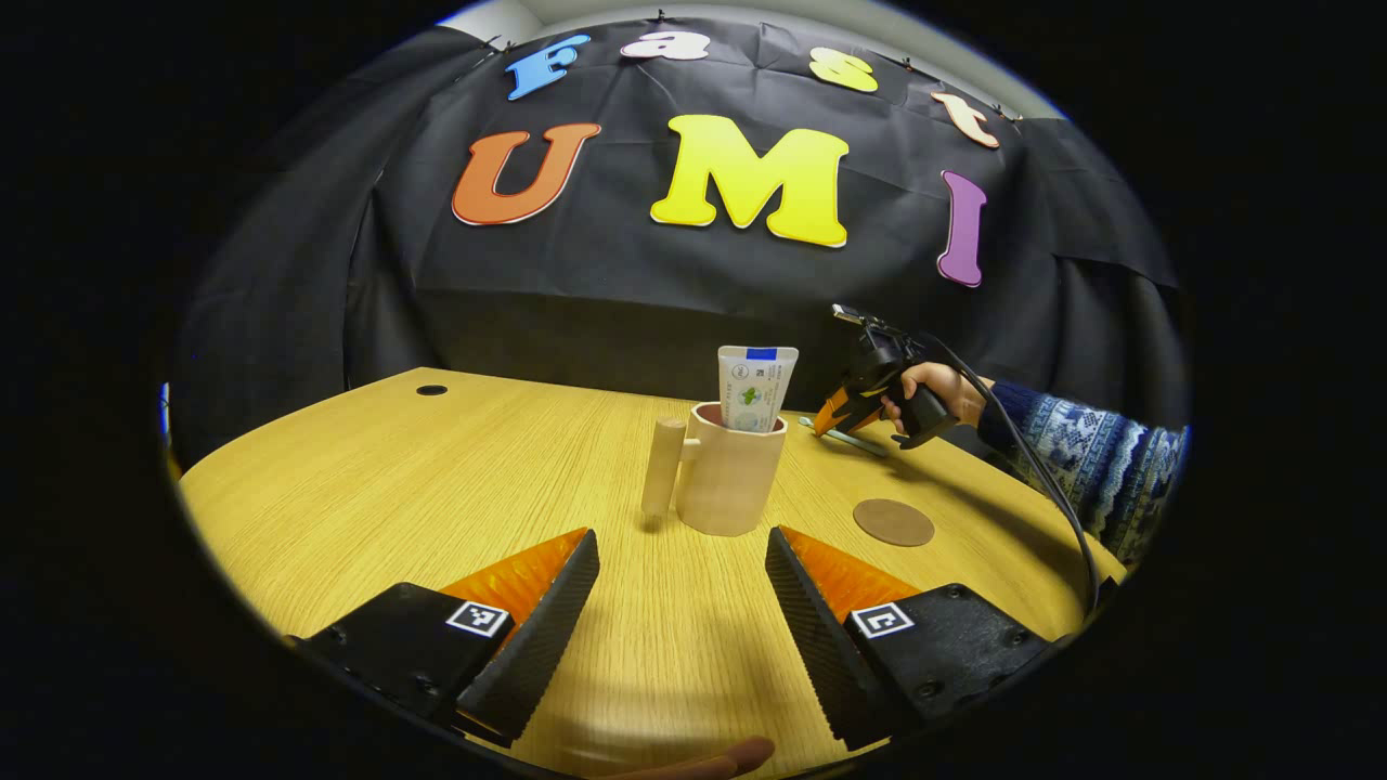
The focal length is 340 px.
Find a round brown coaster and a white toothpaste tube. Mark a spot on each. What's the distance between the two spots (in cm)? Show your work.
Round brown coaster: at (893, 521), depth ~ 26.5 cm
White toothpaste tube: at (753, 366), depth ~ 19.4 cm
Offset across the image ~ 22.1 cm
Depth offset = 26.5 - 19.4 = 7.1 cm
Distance = sqrt(offset across the image**2 + depth offset**2) = sqrt(22.1**2 + 7.1**2) = 23.2 cm
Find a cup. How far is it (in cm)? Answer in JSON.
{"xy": [729, 458], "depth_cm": 21.7}
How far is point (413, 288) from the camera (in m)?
0.455
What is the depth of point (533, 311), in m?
0.493
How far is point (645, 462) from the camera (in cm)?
33.4
